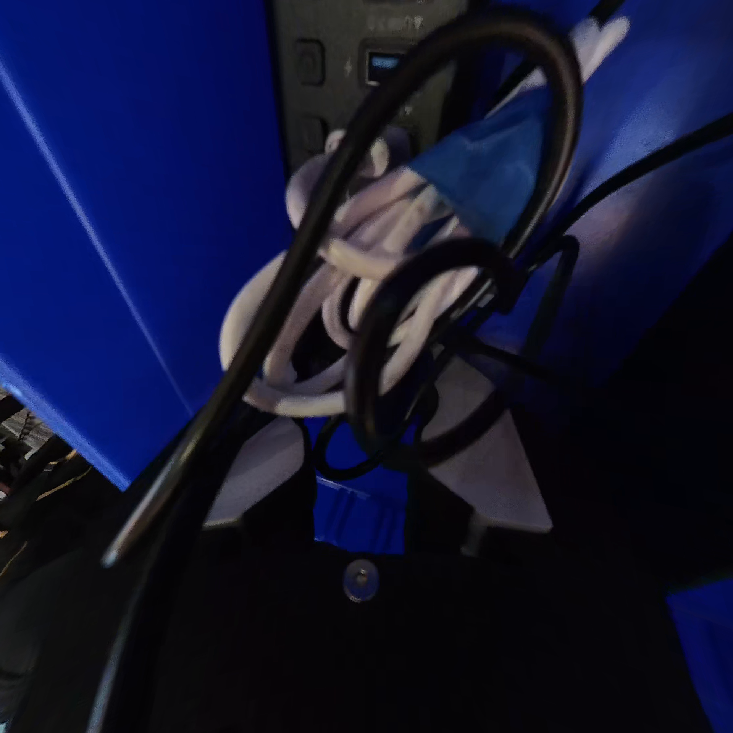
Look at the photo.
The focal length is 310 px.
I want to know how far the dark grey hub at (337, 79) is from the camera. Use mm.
79

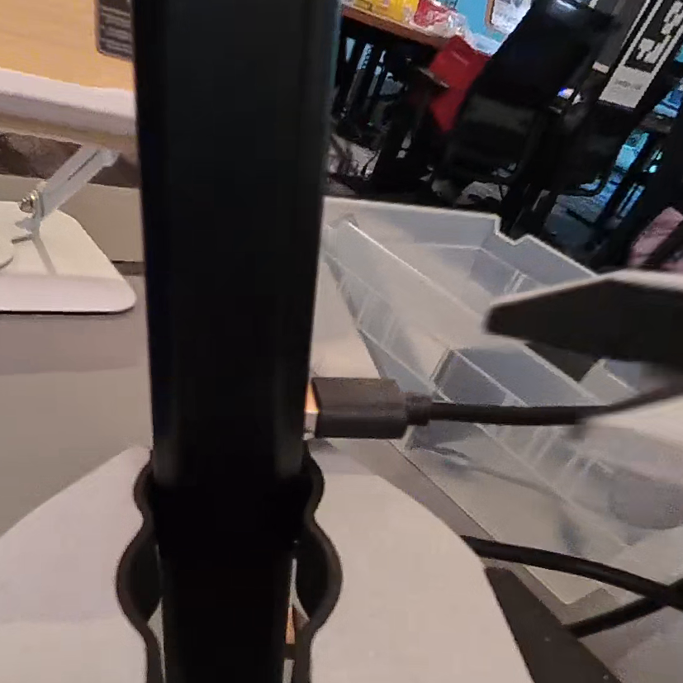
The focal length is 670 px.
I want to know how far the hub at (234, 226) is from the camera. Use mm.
88

